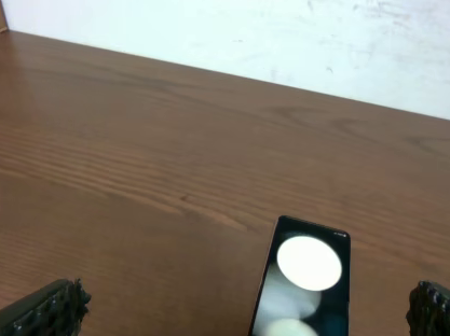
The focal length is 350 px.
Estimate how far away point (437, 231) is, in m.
0.36
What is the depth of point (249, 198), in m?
0.36
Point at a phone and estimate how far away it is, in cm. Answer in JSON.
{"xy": [298, 327], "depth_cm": 24.9}
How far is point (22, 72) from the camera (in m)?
0.52
